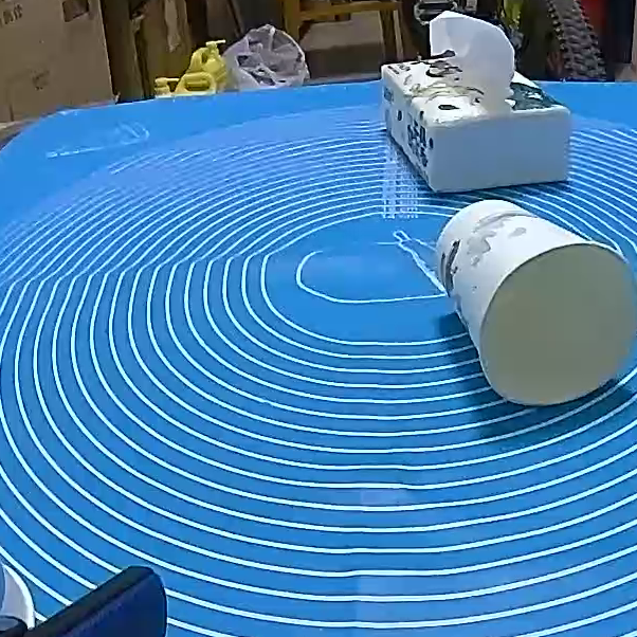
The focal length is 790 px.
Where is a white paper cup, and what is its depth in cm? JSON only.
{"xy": [548, 305], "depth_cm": 28.5}
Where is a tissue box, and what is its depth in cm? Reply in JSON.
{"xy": [460, 143], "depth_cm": 45.0}
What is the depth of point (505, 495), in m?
0.273
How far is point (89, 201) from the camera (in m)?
0.488
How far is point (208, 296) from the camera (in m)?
0.381
